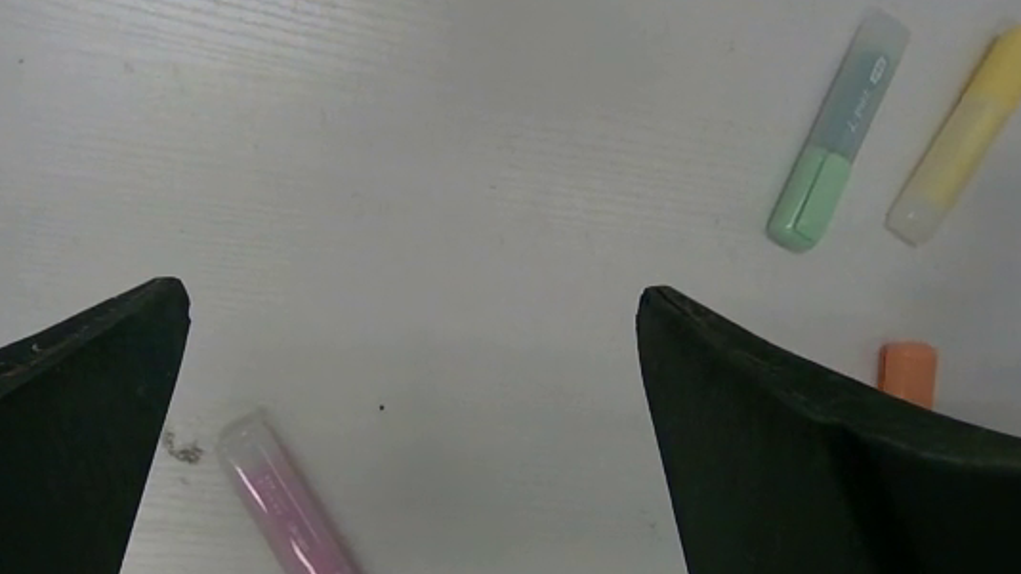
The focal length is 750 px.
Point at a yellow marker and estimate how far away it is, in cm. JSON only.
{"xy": [997, 90], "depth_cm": 35.6}
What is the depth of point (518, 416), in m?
0.332
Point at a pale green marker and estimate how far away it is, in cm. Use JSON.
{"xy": [817, 180], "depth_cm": 34.0}
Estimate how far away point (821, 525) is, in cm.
7.8
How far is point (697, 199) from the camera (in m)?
0.345
